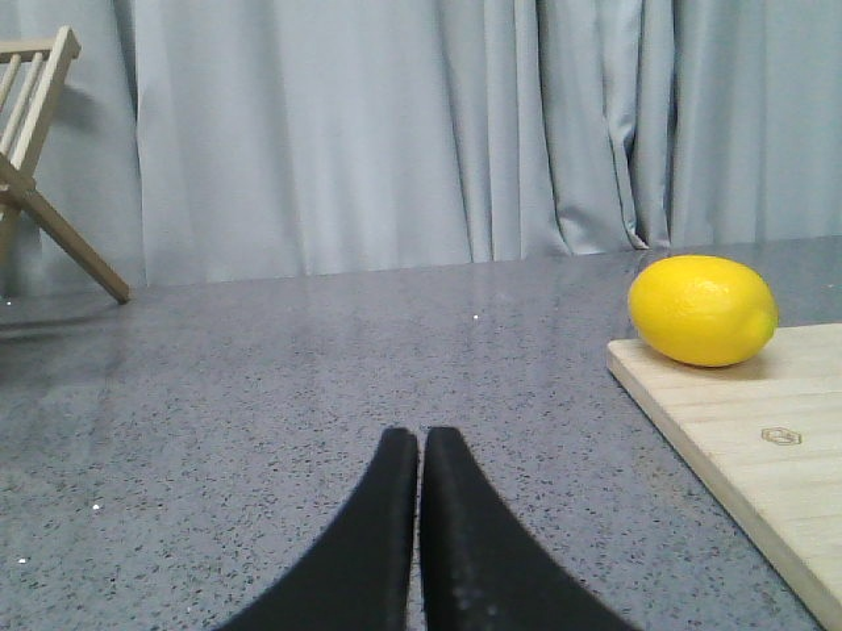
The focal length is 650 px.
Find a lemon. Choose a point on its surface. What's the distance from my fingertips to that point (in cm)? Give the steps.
Where the fingertips would meet: at (419, 473), depth ≈ 11.6 cm
Lemon: at (703, 309), depth ≈ 36.4 cm
Forward = object depth − fingertip depth = 36.4 − 11.6 = 24.8 cm
Right of the fingertips ≈ 15.7 cm
Down from the fingertips ≈ -2.2 cm
Straight-line distance = √(forward² + right² + down²) = √(24.8² + 15.7² + (-2.2)²) = 29.4 cm
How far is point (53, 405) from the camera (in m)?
0.456
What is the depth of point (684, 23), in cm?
70.8
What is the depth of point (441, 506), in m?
0.087
